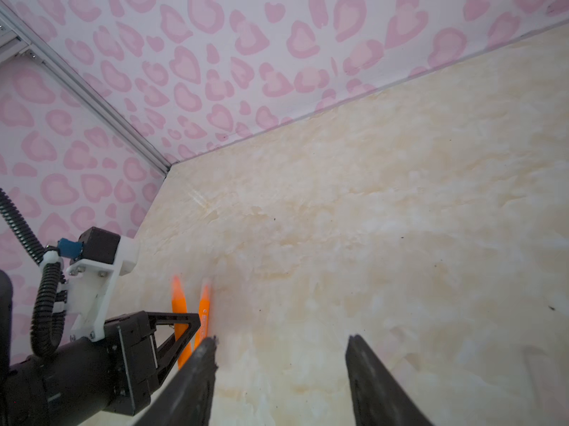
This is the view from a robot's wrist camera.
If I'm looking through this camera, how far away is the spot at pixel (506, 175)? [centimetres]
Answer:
28.2 centimetres
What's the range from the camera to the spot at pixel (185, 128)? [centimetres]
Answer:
66.7 centimetres
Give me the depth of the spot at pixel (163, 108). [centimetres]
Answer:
62.9 centimetres
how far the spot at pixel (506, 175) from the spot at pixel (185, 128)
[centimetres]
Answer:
68.5 centimetres
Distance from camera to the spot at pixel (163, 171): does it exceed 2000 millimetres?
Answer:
No
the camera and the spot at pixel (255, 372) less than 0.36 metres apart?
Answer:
Yes
